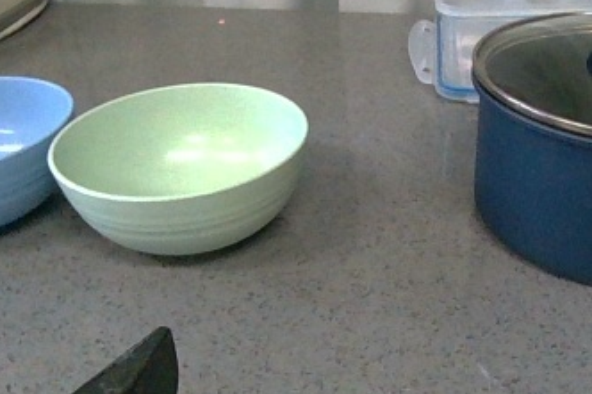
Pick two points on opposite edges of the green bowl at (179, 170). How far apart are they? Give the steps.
True span: about 12.3 cm
Edge pixels: (50, 169), (298, 169)
Apparent span = 298 - 50 = 248 px
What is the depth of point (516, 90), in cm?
34.4
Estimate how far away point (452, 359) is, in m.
0.313
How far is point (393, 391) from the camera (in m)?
0.297
